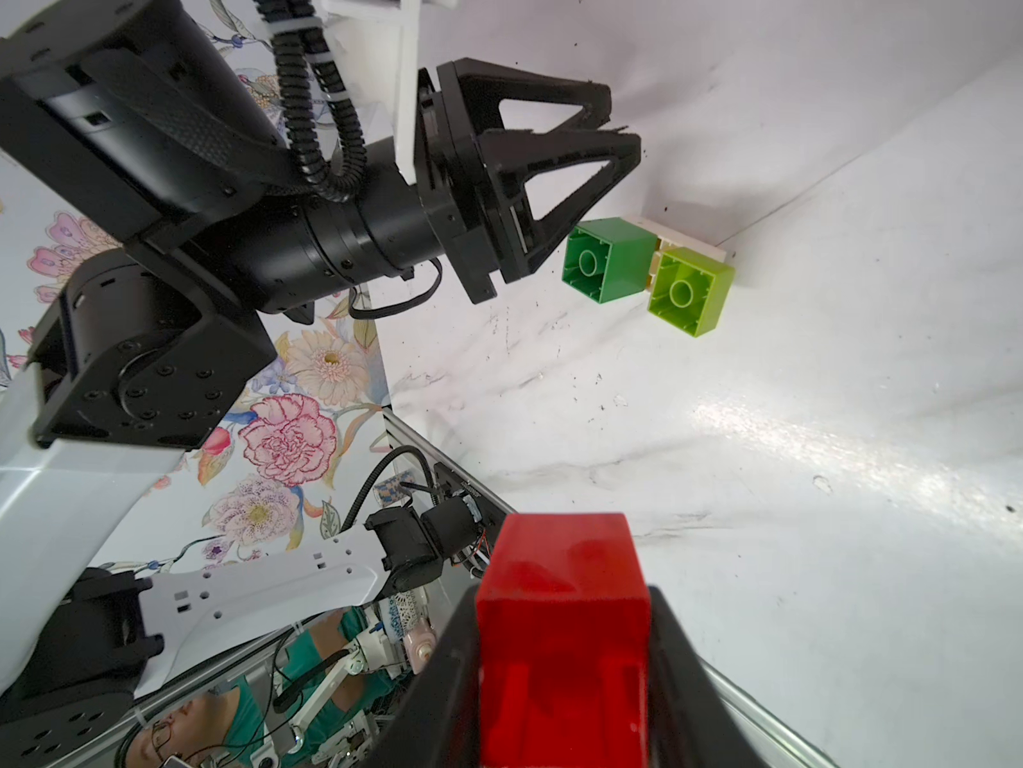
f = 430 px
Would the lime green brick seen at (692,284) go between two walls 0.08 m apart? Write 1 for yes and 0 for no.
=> 1
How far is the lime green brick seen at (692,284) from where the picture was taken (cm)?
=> 21.1
